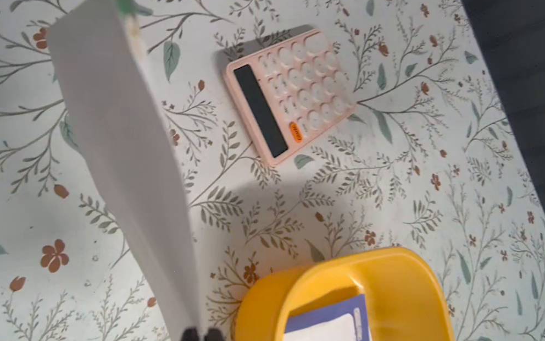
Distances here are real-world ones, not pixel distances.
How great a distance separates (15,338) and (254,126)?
7.97 inches

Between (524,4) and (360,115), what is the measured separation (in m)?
0.384

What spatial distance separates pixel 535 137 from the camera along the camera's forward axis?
25.68 inches

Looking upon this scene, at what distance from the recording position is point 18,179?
0.197 m

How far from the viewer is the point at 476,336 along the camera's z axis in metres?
0.453

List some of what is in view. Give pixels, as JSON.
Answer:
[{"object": "green-bordered sheet", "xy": [117, 128]}]

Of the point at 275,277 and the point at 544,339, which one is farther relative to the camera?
the point at 544,339

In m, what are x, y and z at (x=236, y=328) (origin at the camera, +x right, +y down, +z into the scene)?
(-0.028, 0.103, 0.270)

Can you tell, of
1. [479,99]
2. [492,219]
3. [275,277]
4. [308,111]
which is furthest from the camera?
[479,99]

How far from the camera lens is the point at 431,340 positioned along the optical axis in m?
0.325

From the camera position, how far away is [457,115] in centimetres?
51.4

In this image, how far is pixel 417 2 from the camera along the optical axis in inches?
19.91

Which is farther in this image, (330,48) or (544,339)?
(544,339)

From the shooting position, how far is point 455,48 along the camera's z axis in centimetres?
54.1

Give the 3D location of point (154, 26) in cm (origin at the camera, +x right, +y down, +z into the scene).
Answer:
(-9.2, -10.5, 26.7)

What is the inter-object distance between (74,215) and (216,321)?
12.1 cm

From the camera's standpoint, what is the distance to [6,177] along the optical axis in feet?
0.633

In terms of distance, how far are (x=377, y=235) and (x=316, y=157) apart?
9.5 cm
